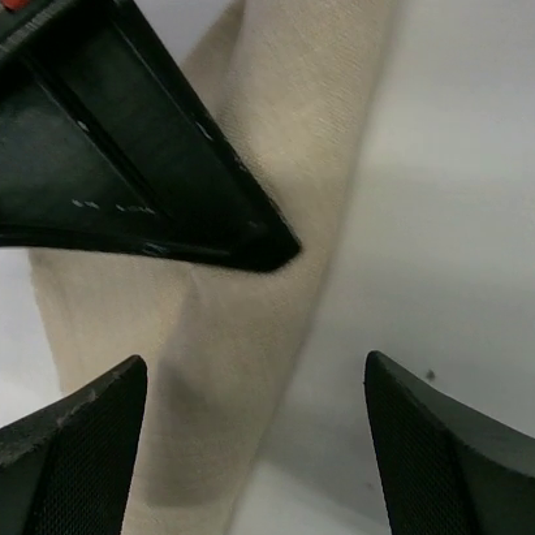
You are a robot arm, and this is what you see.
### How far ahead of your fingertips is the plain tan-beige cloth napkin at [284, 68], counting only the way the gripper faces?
About 6 cm along the axis.

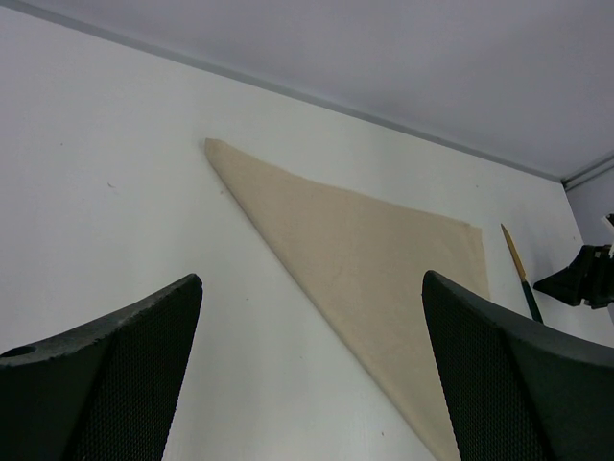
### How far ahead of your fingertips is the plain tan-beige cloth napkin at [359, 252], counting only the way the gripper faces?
About 24 cm along the axis.

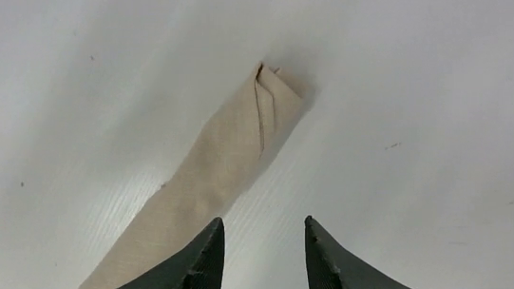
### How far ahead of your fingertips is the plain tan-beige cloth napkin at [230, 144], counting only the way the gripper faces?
About 15 cm along the axis.

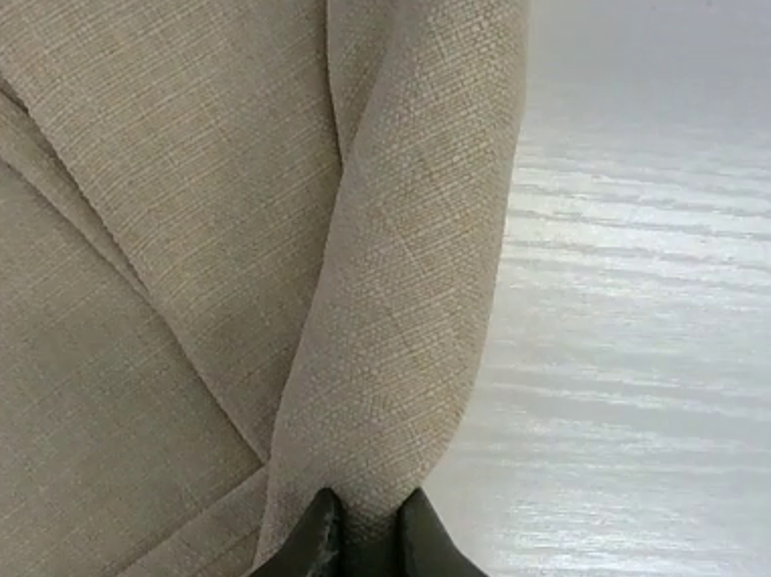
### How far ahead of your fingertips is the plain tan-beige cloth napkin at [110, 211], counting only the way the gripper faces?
About 5 cm along the axis.

